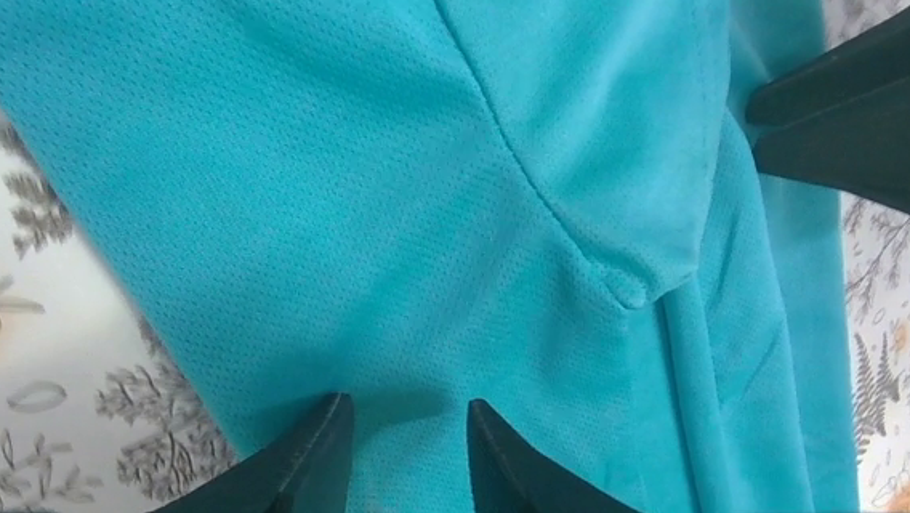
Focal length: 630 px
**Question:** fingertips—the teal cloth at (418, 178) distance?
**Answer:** 2 in

